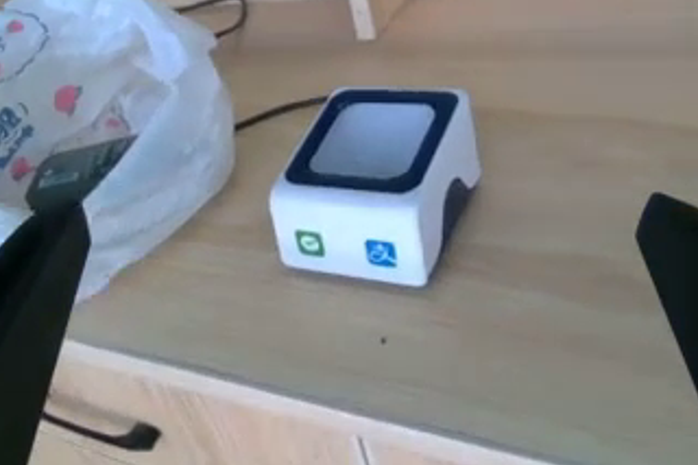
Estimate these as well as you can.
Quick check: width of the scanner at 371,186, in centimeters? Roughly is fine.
roughly 11 cm
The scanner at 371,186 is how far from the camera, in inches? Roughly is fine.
It's about 15 in away.
